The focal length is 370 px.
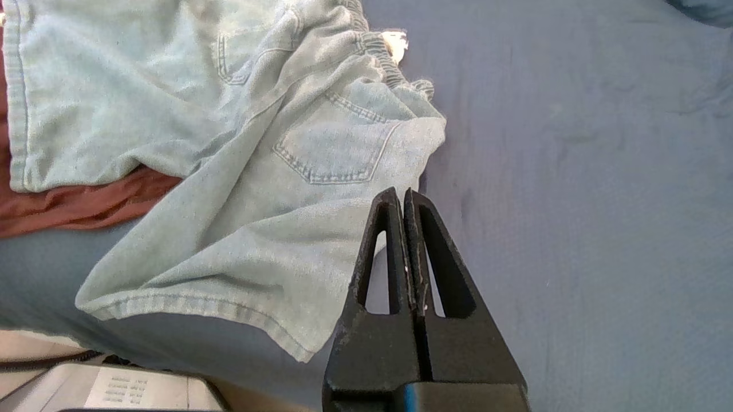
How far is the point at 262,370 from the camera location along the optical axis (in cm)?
39.0

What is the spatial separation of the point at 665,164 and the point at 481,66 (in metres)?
0.30

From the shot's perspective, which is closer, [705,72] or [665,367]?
[665,367]

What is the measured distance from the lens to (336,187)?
42.4cm

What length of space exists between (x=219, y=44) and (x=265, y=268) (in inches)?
12.32

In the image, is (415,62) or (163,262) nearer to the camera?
(163,262)

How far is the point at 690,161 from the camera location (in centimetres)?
53.0

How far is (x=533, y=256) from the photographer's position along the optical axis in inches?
17.08

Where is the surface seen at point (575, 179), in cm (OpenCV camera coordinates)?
(28.1, -3.6, 49.2)

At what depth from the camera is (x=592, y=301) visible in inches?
16.47

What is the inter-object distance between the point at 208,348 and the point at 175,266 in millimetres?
96

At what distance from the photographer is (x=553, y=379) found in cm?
38.3

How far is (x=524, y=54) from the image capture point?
1.995 feet

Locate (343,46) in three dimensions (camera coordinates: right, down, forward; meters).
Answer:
(-0.032, -0.226, 0.516)

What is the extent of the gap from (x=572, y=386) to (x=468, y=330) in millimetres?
394

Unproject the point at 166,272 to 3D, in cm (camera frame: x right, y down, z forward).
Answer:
(-19.8, 6.5, 36.3)

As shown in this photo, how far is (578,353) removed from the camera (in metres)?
0.39

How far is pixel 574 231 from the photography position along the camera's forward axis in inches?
17.93

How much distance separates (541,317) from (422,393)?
394 millimetres

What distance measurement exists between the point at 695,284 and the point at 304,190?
0.48 metres

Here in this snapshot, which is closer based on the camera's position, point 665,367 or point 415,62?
point 665,367
